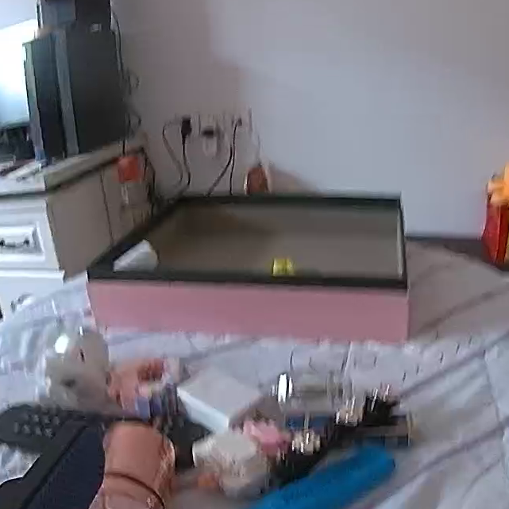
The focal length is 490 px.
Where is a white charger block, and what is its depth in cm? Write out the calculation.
Position in the image: (215, 399)
Edge pixels: (187, 416), (244, 383)
Size in pixels = √((244 − 187)² + (416 − 383)²) = 66 px
Actual size ≈ 4.3 cm
Depth = focal length × actual size / size in pixels = 490 × 4.3 / 66 = 31.9 cm
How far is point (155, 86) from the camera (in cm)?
141.0
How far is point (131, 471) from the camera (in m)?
0.22
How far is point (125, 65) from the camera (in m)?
1.39
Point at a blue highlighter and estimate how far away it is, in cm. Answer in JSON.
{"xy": [303, 503], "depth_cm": 22.9}
